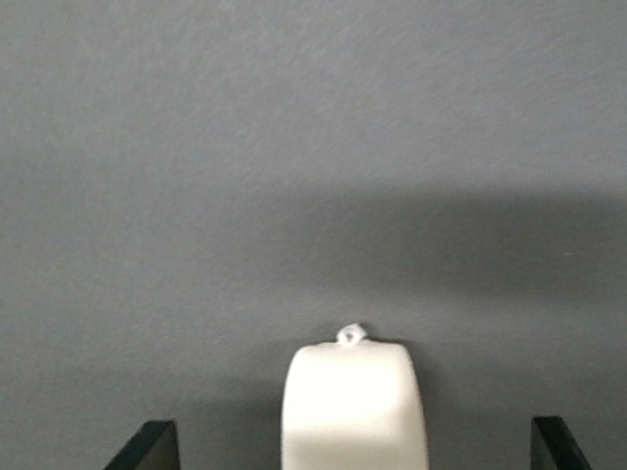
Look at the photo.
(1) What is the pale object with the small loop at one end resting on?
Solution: It is resting on a plain grey surface.
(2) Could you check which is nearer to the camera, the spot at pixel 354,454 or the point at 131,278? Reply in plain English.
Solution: The spot at pixel 354,454 is in front.
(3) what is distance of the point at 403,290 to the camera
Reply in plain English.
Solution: Around 183 millimetres.
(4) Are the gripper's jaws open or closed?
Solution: The jaws are open, with a gap between them.
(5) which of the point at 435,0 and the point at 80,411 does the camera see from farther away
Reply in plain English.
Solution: The point at 80,411 is further.
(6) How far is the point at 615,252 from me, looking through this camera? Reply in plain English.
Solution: Maybe 170 millimetres.
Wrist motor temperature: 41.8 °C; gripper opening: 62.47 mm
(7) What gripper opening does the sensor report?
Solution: 62.47 mm
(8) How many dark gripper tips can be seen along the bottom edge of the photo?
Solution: Two dark gripper tips can be seen.
